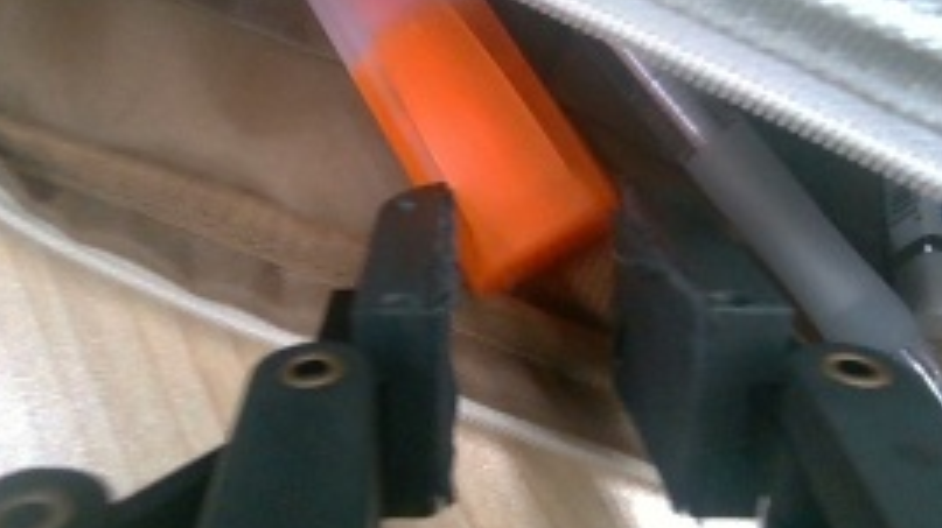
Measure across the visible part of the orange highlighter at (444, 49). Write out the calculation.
Real size ≈ 2.1 cm
Endpoints: (361, 98), (497, 19)
Size in the image = sqrt((497 - 361)^2 + (98 - 19)^2) = 157 px
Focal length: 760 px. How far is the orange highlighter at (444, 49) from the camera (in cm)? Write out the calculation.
Distance from the camera = focal length * real size / size in the image = 760 * 2.1 / 157 = 10.2 cm
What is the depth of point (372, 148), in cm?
12.8
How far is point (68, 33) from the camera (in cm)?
13.5
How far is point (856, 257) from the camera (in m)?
0.116
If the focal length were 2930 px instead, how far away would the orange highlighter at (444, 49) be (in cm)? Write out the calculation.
Distance from the camera = focal length * real size / size in the image = 2930 * 2.1 / 157 = 39.2 cm
